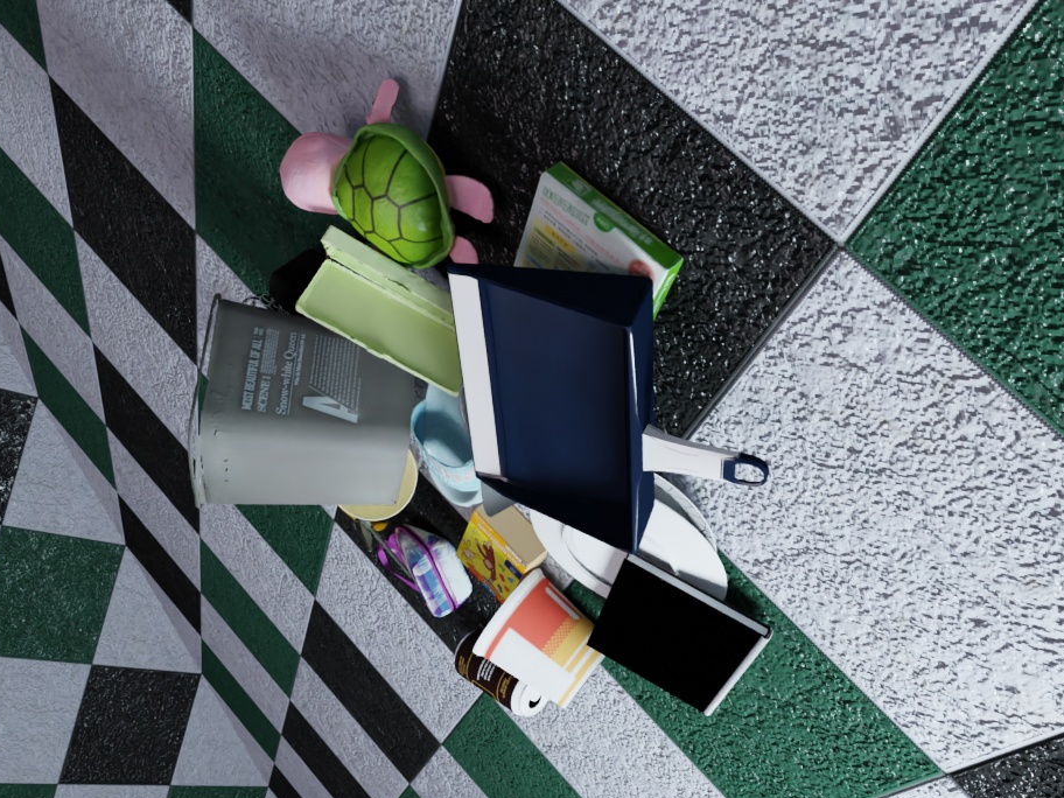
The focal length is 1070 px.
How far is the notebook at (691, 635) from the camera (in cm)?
107.5
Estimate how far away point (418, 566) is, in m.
1.448
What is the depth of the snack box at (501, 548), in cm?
127.0
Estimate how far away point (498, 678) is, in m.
1.393
